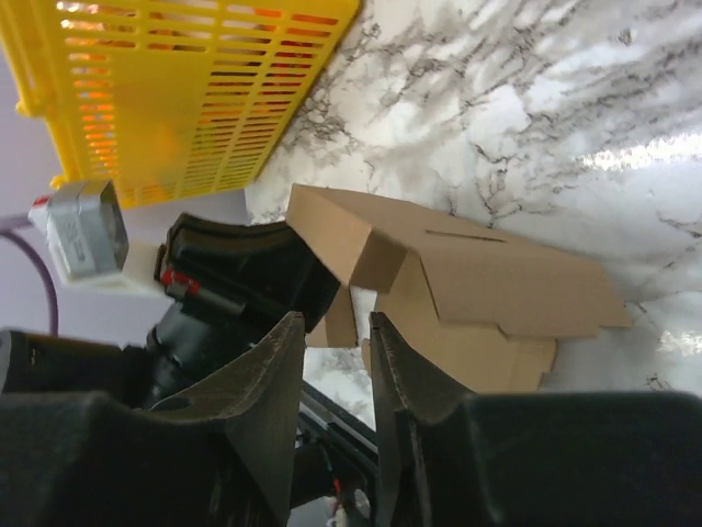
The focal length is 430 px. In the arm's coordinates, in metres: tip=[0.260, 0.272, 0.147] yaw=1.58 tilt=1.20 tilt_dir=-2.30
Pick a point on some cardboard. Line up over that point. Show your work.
Cardboard: pixel (335, 332)
Spot straight below the gripper: (582, 278)
Error right in the image ≈ -0.231 m
Error up in the image ≈ -0.094 m
Image right, in the arm's axes = (cos(yaw), sin(yaw)) = (cos(1.58), sin(1.58)) = (-0.009, 1.000)
Image up, in the arm's axes = (-sin(yaw), cos(yaw)) = (-1.000, -0.009)
Move = error right × image right + error up × image up = -0.231 × (-0.009, 1.000) + (-0.094) × (-1.000, -0.009) = (0.096, -0.230) m
Goal = tip + move = (0.260, 0.272) + (0.096, -0.230) = (0.356, 0.042) m
Distance to move = √(0.096² + (-0.230)²) = 0.249 m
Lined up already (within 0.02 m)? 0.249 ≥ 0.02, so no
